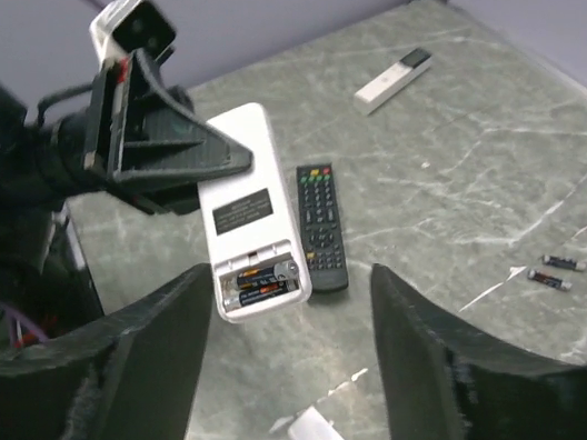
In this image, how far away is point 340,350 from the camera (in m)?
0.45

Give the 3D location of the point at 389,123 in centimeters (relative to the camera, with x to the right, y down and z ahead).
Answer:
(13.8, -13.8, 62.4)

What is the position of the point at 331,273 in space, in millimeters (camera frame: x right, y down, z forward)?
(41, 58, 467)

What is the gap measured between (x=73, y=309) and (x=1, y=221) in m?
0.18

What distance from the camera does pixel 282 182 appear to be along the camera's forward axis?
10.25 inches

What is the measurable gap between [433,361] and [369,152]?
0.54 m

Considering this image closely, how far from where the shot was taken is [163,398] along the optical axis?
0.330 feet

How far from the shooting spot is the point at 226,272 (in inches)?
9.78

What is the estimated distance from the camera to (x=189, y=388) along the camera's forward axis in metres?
0.12

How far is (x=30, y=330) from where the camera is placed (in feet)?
1.49

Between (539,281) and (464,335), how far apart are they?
0.45 m

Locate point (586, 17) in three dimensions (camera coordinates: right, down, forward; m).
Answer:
(0.417, -0.289, 0.605)

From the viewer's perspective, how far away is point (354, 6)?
31.27 inches

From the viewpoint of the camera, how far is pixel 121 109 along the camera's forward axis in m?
0.28

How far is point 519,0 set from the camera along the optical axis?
686 millimetres

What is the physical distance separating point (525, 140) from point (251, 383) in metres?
0.48

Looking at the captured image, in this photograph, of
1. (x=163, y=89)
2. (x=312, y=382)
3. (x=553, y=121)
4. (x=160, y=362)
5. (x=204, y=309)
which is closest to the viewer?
(x=160, y=362)

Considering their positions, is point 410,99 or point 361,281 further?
point 410,99

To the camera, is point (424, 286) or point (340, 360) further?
point (424, 286)

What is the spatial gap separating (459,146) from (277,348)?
36.6 centimetres

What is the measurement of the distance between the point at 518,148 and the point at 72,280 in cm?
58.3

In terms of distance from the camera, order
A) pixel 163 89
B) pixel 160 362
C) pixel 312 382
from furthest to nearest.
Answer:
pixel 312 382 → pixel 163 89 → pixel 160 362
